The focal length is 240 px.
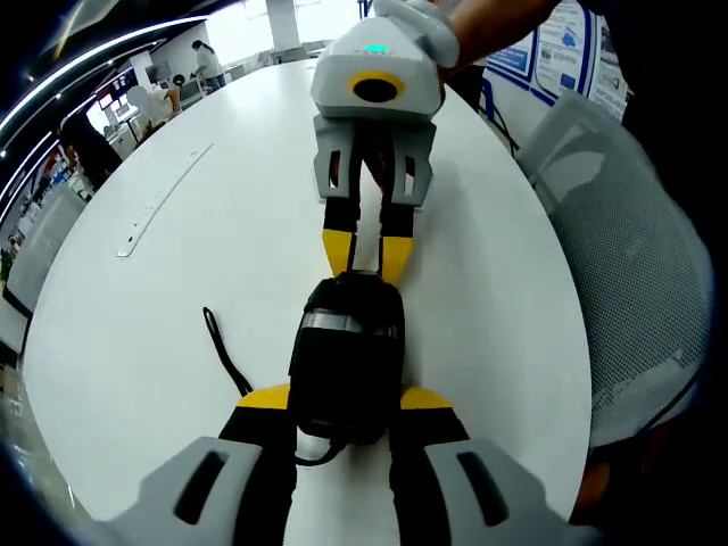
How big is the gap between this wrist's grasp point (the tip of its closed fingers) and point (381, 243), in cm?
10.4

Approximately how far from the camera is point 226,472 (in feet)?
0.149

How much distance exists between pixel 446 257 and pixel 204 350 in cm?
24.0

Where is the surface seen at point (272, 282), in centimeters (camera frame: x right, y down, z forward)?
(-7.0, 0.0, 21.5)

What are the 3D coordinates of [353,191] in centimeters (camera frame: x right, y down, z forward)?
(0.3, -6.7, 16.9)

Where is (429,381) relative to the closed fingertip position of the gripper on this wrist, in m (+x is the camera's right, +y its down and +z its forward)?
(0.056, 0.014, 0.043)

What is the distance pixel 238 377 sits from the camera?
16.7cm

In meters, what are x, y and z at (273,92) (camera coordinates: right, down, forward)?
(-0.269, -0.680, 0.636)

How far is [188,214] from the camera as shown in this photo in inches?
11.57

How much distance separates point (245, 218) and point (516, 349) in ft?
1.041

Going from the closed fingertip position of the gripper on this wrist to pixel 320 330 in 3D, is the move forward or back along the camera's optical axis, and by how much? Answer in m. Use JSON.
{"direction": "back", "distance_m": 0.024}

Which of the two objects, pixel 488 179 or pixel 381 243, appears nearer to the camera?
pixel 381 243

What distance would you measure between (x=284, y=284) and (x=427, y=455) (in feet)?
0.602

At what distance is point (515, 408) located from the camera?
0.136m

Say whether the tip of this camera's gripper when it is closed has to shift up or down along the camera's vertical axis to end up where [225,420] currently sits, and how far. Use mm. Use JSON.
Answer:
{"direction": "down", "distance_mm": 52}

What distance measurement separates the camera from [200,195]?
31.6 cm

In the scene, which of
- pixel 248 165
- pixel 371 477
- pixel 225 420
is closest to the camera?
pixel 371 477

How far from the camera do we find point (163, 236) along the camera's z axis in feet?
0.912

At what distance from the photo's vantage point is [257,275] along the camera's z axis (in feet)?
0.725

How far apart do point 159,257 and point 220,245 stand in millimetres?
110

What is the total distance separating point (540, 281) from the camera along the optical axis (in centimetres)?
18.9

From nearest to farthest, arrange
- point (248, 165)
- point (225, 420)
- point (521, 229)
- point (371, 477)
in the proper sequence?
1. point (371, 477)
2. point (225, 420)
3. point (521, 229)
4. point (248, 165)

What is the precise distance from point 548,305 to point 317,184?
0.782 feet

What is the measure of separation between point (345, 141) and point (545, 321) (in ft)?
0.765

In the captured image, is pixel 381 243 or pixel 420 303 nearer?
pixel 381 243

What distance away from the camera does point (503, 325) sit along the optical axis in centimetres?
17.3
